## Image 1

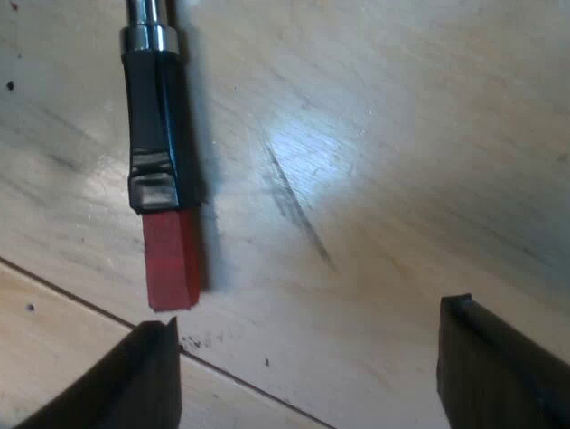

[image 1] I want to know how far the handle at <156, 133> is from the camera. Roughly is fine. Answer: 26cm
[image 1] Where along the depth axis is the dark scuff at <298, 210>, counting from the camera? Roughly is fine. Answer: 27cm
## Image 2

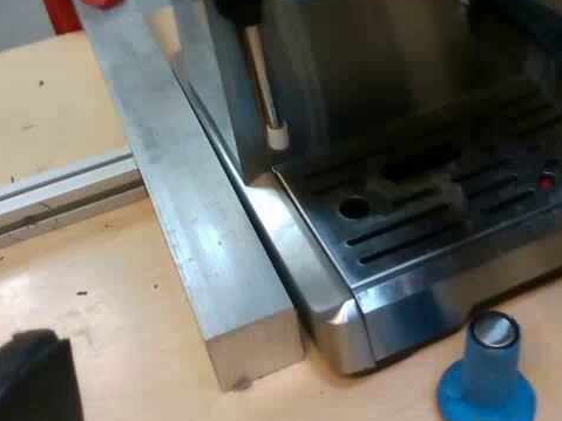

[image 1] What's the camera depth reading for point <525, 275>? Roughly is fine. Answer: 26cm
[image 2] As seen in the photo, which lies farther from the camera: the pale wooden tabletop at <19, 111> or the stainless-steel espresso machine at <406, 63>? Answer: the pale wooden tabletop
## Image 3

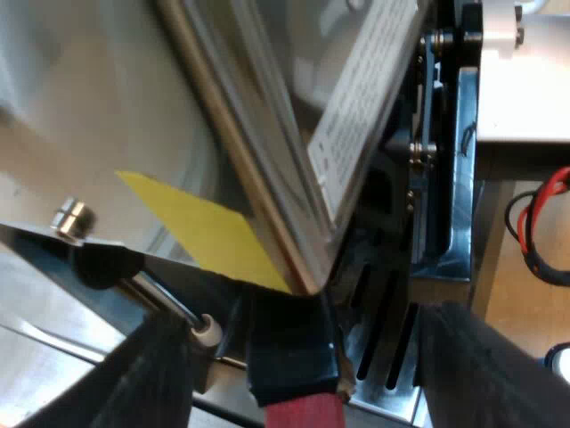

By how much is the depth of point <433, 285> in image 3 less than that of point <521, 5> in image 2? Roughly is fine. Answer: 13cm
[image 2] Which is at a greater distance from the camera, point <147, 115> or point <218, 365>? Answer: point <147, 115>
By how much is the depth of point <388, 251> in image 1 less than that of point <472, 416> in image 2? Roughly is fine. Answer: 9cm
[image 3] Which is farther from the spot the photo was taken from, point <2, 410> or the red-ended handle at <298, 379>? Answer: point <2, 410>
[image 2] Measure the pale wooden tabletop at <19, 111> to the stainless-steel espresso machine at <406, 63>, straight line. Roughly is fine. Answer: 36cm
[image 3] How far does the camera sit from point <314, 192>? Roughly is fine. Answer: 10cm
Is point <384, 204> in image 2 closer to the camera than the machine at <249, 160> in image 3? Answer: no
